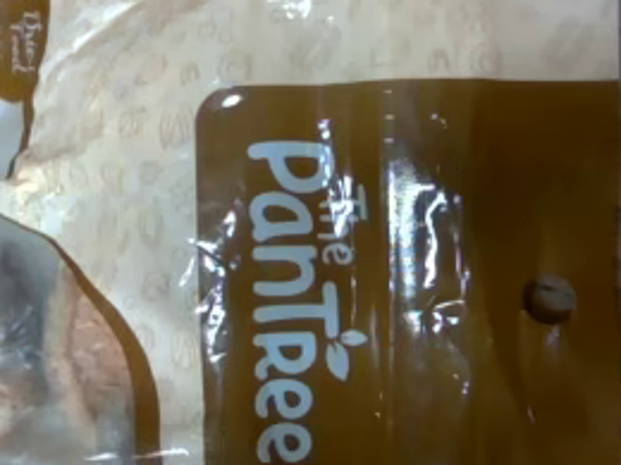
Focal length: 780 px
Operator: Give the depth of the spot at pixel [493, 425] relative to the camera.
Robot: 4.9 in
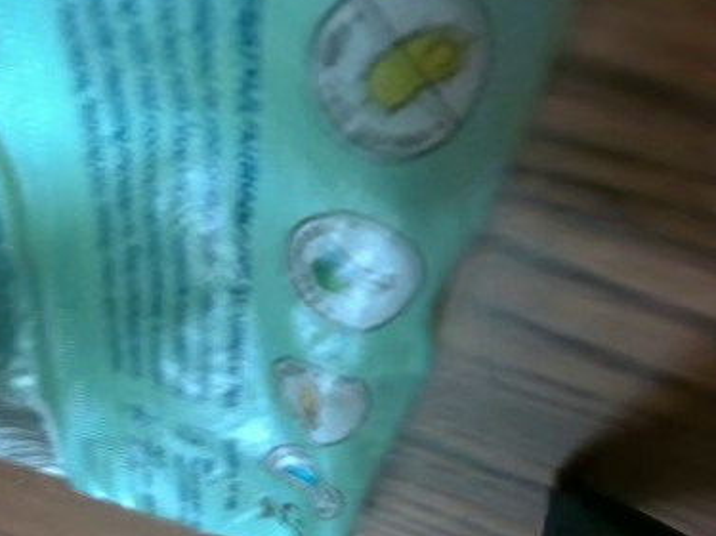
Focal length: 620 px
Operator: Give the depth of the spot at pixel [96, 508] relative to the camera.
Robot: 5.6 in
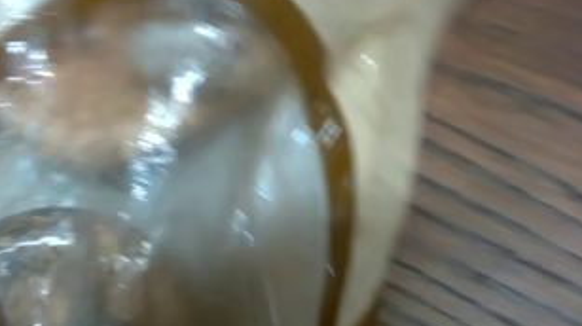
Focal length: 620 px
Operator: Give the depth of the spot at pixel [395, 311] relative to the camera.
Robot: 4.5 in
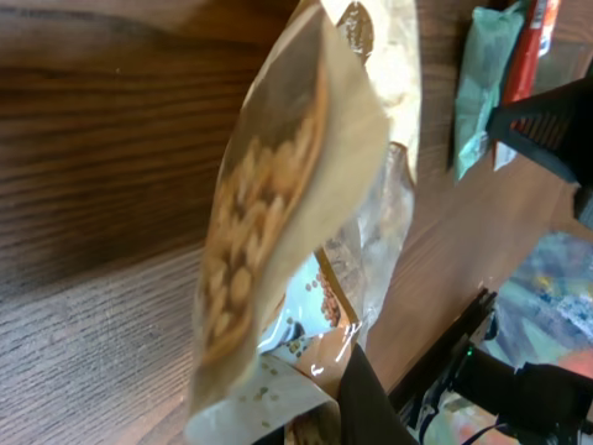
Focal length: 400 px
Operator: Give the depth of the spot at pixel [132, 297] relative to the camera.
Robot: 6.0 in
